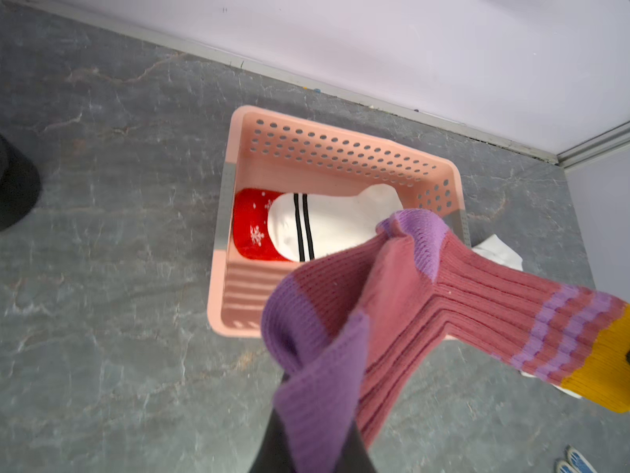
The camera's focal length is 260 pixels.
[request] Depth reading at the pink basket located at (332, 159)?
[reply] Around 35.3 centimetres.
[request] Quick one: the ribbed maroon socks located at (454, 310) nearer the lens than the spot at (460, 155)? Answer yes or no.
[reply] Yes.
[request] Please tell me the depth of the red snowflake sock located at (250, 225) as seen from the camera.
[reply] Estimated at 30.0 centimetres.
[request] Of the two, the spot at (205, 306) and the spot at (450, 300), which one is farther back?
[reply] The spot at (205, 306), I'd say.
